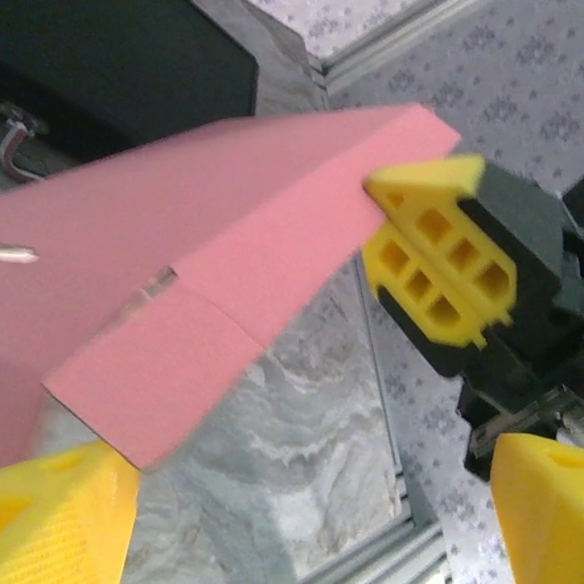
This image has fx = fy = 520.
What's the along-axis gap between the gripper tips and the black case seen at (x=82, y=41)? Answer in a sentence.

For the fingertips to be even with the black case, the arm must advance 36.0 cm.

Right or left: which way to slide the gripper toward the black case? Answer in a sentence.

Relative to the gripper, the black case is on the left.

